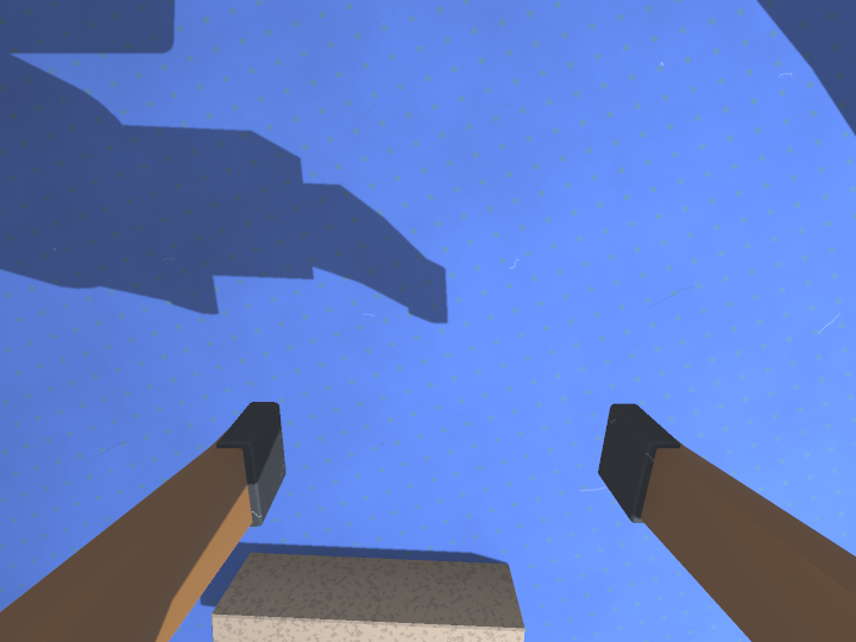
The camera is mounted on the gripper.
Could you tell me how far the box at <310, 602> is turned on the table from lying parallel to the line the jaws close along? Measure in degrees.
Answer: 1°
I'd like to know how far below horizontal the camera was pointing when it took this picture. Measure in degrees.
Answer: 82°
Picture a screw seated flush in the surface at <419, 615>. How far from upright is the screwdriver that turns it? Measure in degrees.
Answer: 90°
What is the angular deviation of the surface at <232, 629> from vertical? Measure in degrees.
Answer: 90°
